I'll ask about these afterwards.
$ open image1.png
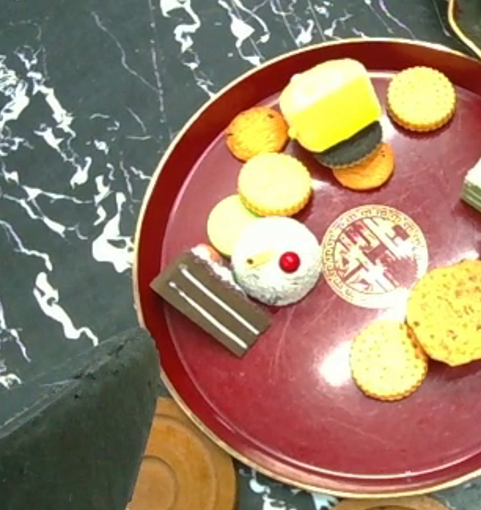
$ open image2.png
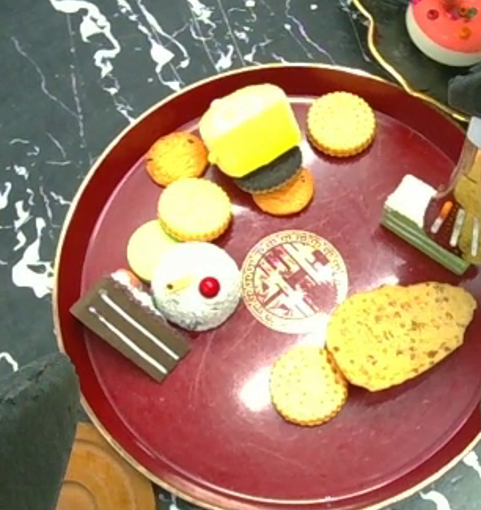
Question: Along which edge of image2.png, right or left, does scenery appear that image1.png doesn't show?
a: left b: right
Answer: b

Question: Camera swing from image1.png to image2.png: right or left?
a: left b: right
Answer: b

